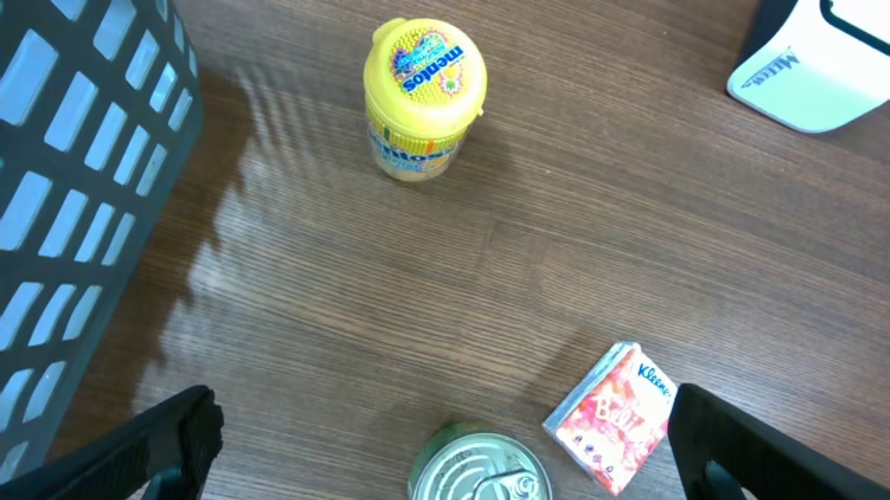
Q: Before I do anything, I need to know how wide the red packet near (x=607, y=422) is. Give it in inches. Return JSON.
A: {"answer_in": 2.8}
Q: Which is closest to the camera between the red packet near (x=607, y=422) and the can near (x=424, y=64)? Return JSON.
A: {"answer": "can"}
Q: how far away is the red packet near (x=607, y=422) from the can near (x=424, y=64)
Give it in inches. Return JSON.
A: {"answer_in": 8.4}
